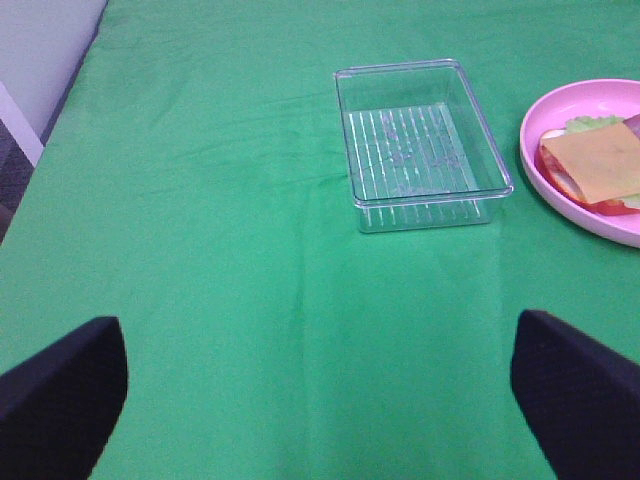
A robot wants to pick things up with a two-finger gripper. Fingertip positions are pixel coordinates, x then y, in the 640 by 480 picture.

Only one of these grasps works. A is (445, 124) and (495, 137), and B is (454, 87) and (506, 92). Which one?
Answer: A

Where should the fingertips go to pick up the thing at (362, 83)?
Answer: [[445, 135], [502, 144]]

